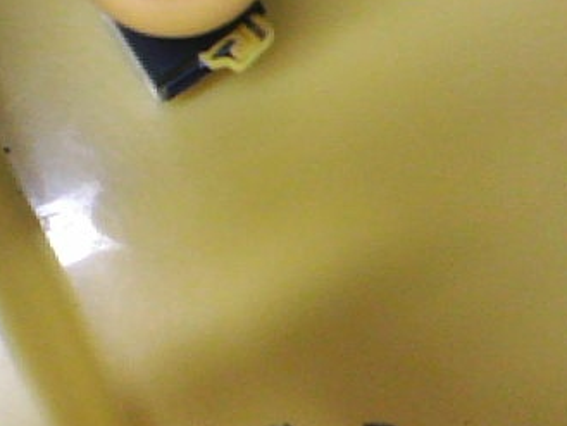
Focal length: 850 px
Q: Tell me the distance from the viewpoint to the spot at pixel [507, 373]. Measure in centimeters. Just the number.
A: 23.2
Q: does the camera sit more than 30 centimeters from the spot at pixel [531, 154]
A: No.
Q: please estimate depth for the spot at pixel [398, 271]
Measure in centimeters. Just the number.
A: 22.8
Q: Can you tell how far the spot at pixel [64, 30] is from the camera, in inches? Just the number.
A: 8.6
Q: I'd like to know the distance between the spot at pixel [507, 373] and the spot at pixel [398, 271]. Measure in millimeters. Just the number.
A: 41
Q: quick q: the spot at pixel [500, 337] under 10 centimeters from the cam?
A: No.
